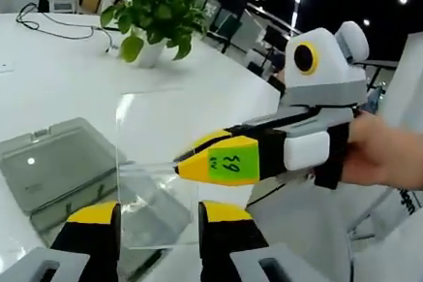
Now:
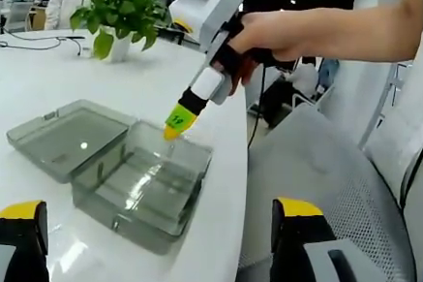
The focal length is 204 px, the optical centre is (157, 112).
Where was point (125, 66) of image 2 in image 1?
[151, 74]
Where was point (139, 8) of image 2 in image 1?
[177, 15]
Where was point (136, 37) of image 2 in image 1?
[170, 44]
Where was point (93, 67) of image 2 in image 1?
[116, 70]
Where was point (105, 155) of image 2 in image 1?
[76, 194]
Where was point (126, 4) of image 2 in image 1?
[162, 8]
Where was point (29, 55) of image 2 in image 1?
[55, 44]
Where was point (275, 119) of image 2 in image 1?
hidden
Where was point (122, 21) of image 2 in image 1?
[156, 26]
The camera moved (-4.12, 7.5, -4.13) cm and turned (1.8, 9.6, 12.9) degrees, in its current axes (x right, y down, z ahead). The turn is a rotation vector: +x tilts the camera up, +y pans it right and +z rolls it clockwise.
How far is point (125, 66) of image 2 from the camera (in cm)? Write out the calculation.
Match in image 1: (151, 74)
Lens distortion: small
With the camera's turn undone = (151, 74) rotated by (-1.8, -9.6, -12.9) degrees = (109, 86)
Shift in y = 86 - 66 = 20 px
Pixels from centre = 86 - 112 = -26 px
Depth = (focal length * move down - pixels from centre * move ahead) / shift = (204 * 7.5 - (-26) * (-4.13)) / 20 = (1530 - 107.38) / 20 = 1422.62 / 20 = 71.1 cm
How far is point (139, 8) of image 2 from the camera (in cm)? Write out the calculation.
Match in image 1: (177, 15)
Lens distortion: too large to triangulate
Estimated depth: about 61.4 cm
